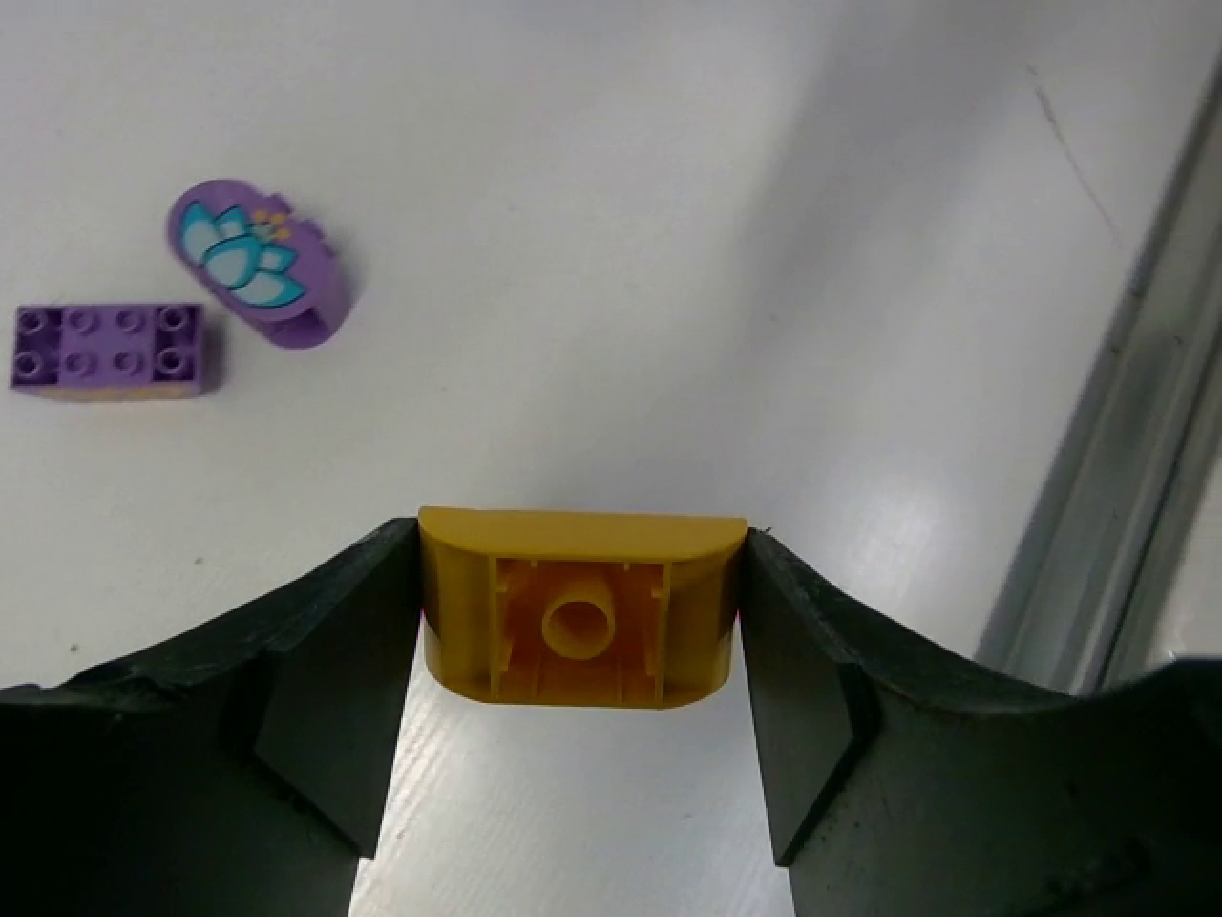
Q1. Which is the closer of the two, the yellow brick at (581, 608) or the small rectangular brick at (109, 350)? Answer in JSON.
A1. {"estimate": "yellow brick"}

